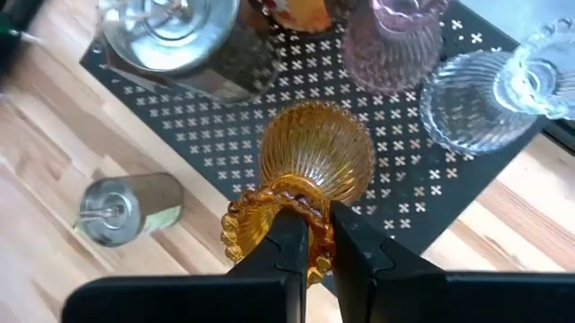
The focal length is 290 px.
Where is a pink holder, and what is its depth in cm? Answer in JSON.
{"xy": [394, 36], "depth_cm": 15.2}
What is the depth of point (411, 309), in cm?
4.4
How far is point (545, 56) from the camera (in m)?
0.108
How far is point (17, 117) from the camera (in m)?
0.432
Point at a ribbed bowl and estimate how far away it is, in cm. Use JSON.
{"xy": [316, 153], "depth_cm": 13.1}
